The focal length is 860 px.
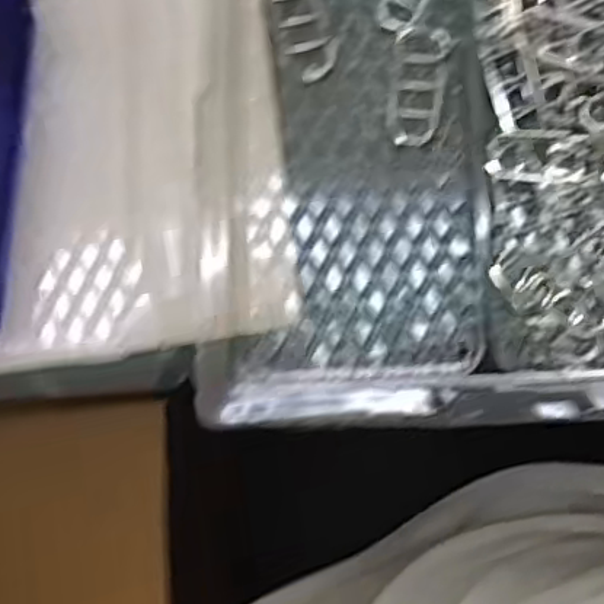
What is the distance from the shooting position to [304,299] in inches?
14.87

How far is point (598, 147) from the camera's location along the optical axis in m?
0.343

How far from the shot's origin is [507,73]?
1.168 ft

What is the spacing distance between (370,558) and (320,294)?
195mm

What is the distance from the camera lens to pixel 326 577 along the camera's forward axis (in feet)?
1.651

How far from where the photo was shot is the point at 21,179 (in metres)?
0.392

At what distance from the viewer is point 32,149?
15.40 inches

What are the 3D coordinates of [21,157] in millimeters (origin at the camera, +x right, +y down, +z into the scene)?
(-121, -65, 392)

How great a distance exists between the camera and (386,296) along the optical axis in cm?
37.0

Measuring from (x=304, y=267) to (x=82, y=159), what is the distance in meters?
0.108

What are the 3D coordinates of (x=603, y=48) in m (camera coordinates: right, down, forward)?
(0.126, -0.106, 0.337)

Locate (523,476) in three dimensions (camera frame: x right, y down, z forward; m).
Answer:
(0.129, 0.100, 0.502)

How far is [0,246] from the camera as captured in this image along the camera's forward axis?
39.3 centimetres

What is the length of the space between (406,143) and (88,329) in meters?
0.159

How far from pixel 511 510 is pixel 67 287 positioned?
273 millimetres

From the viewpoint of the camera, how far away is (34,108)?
0.391 meters
